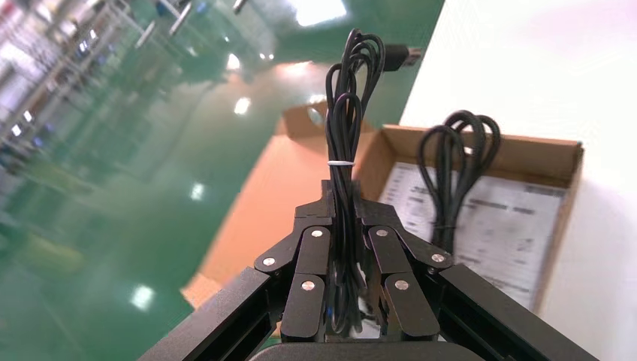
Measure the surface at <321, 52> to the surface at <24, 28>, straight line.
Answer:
around 336 cm
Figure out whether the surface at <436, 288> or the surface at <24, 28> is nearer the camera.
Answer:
the surface at <436, 288>
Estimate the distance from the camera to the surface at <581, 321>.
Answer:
around 23 cm
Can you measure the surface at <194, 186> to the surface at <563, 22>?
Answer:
around 195 cm
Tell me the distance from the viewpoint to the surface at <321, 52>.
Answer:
around 208 cm
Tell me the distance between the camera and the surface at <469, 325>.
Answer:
around 9 cm
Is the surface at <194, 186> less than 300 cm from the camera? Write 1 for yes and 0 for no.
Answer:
1
